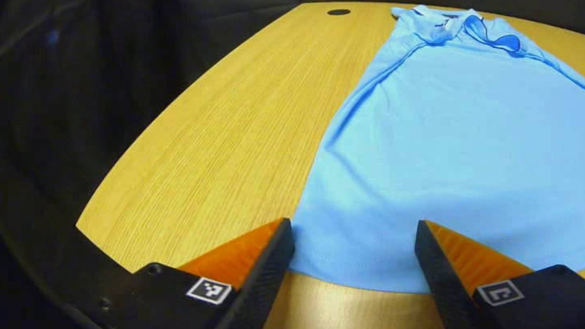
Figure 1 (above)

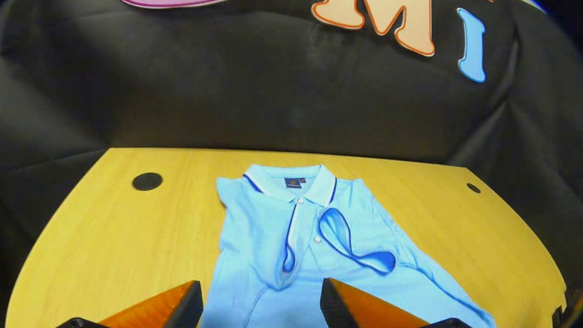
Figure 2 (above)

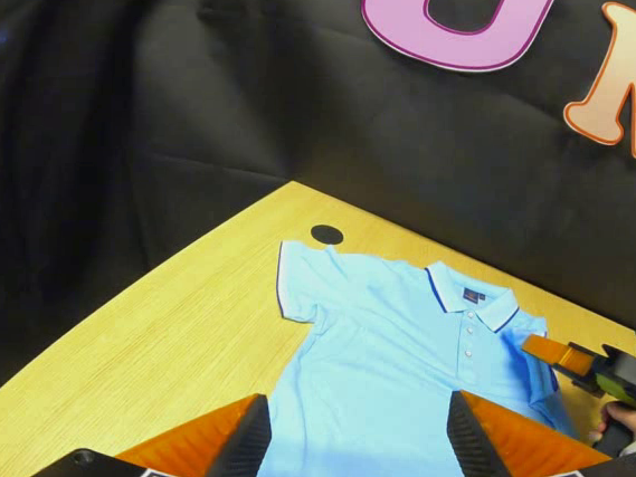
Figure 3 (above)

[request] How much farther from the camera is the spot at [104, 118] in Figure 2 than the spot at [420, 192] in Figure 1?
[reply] 20.3 cm
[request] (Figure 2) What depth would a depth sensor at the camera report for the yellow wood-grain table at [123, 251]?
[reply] about 22.4 cm
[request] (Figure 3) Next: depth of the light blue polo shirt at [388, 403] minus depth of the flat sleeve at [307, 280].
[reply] about -13.6 cm
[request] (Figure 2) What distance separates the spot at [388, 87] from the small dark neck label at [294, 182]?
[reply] about 32.7 cm
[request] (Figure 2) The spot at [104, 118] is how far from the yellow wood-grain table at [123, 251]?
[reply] about 31.1 cm
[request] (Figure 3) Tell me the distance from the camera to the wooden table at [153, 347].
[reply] about 31.5 cm
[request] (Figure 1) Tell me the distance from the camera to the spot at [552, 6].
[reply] about 28.2 cm
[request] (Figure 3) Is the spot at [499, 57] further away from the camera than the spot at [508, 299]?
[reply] no
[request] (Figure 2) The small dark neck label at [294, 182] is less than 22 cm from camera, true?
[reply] no
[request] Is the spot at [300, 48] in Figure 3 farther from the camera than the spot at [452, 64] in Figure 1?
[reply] yes
